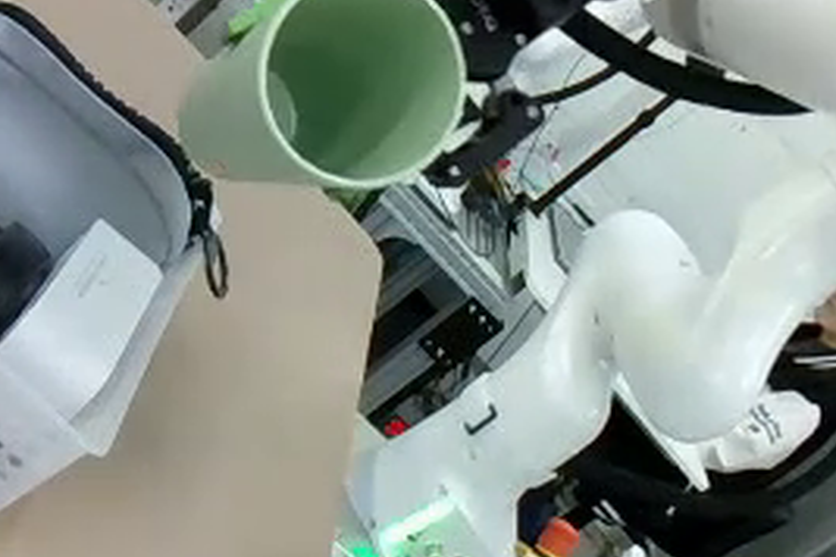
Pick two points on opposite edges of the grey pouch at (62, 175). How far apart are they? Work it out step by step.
Actual size ~ 9.0 cm
Opposite edges: (19, 225), (124, 105)
Size in pixels = sqrt((124 - 19)**2 + (225 - 105)**2) = 159 px
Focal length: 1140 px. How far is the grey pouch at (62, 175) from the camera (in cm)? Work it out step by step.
Depth = focal length * actual size / size in pixels = 1140 * 9.0 / 159 = 64.5 cm
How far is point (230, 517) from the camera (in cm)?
65.4
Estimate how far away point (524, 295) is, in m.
2.018
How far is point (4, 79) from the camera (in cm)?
60.1
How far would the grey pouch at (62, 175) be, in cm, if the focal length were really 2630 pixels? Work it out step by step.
Depth = focal length * actual size / size in pixels = 2630 * 9.0 / 159 = 148.9 cm
